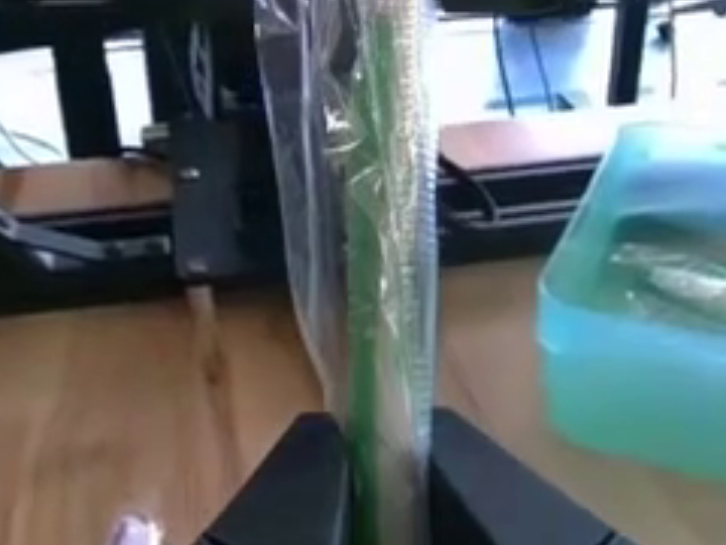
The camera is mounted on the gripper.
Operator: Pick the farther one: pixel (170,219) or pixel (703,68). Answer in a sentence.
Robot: I'd go with pixel (703,68).
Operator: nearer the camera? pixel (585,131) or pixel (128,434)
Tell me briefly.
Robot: pixel (128,434)
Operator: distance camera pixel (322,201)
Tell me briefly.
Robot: Roughly 103 mm.
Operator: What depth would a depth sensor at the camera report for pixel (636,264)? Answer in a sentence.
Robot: It's about 489 mm away.
